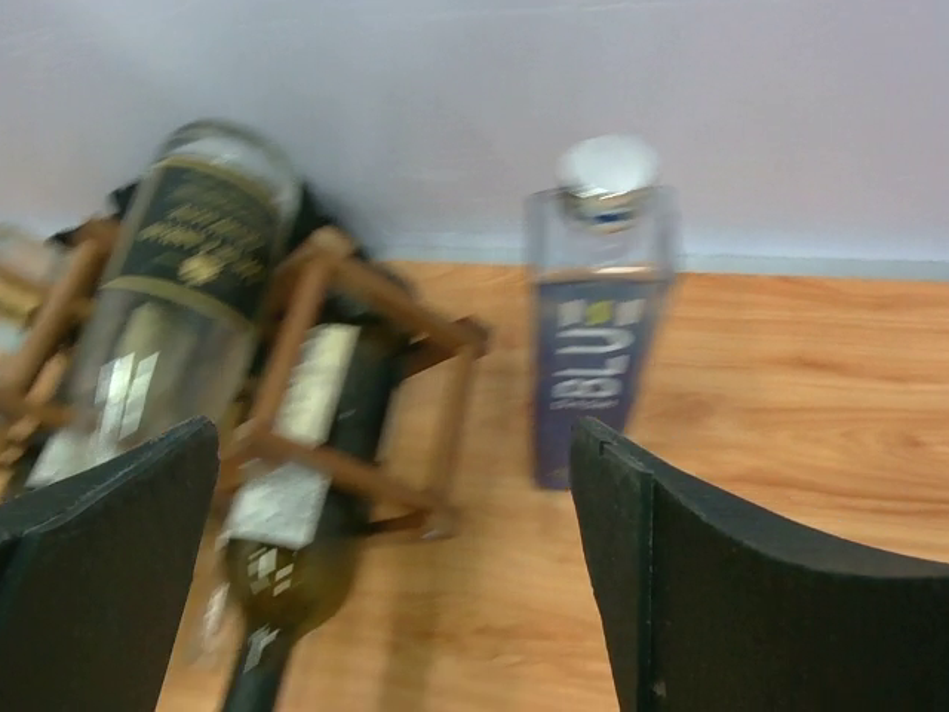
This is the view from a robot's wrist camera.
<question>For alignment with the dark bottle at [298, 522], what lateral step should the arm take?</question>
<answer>For the dark bottle at [298, 522]: 53 millimetres left.</answer>
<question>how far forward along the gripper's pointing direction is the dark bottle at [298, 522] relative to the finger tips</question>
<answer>The dark bottle at [298, 522]: 59 millimetres.</answer>
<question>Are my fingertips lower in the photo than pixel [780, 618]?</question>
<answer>No.</answer>
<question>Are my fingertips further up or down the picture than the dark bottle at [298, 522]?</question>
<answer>The fingertips are further up in the picture.</answer>
